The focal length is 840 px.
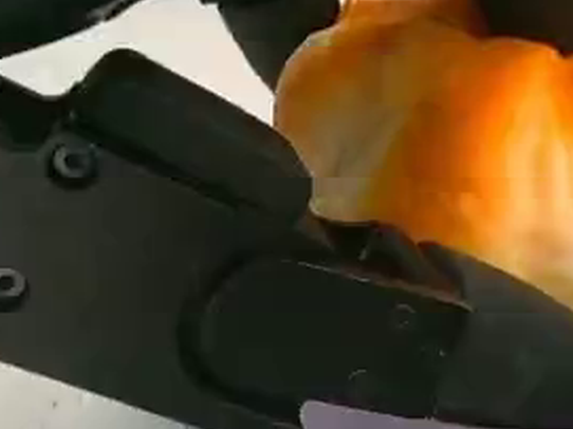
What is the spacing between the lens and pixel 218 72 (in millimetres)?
345

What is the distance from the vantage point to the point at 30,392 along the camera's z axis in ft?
0.841

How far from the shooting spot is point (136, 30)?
37.1 centimetres

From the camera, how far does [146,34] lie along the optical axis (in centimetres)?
36.7

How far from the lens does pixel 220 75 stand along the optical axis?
34.4 centimetres
